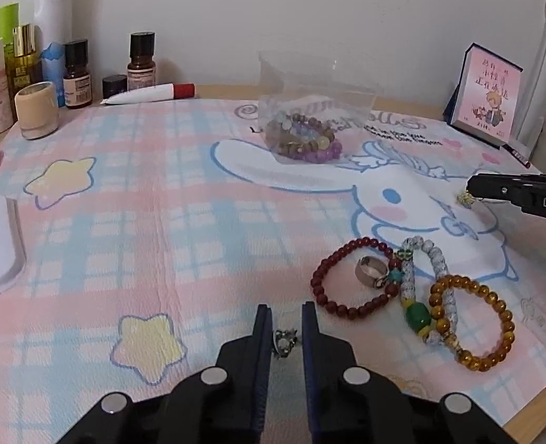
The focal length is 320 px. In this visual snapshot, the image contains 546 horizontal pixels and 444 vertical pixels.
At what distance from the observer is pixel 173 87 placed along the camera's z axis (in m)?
0.348

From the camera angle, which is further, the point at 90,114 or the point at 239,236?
the point at 90,114

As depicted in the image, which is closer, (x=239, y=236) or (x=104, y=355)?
(x=104, y=355)

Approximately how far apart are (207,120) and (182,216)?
152 millimetres

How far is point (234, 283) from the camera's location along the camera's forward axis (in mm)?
161

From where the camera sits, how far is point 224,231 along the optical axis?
0.622 ft

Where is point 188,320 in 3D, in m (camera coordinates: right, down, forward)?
(-0.039, 0.045, 0.140)

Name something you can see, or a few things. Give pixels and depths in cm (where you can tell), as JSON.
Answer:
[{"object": "clear plastic box", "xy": [313, 115]}, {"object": "amber bead bracelet", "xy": [474, 321]}, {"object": "small silver earring", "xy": [285, 341], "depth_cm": 13.8}, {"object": "cartoon-print mat", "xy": [169, 221], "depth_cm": 19.0}, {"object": "white beaded bracelet", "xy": [421, 284]}, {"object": "dark red bead bracelet", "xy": [350, 276]}]

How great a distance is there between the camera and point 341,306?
154 millimetres

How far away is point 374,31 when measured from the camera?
0.448 meters

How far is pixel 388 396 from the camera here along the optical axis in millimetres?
67

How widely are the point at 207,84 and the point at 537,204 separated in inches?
16.57

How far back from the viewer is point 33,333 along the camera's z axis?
0.116 metres

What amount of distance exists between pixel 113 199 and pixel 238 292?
11.1cm

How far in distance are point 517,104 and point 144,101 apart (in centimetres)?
82.1

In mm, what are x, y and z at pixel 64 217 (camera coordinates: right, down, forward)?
(-135, -5, 178)

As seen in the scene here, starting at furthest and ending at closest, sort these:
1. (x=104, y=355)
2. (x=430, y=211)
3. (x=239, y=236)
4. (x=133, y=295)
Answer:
1. (x=430, y=211)
2. (x=239, y=236)
3. (x=133, y=295)
4. (x=104, y=355)

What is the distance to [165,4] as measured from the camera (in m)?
0.342
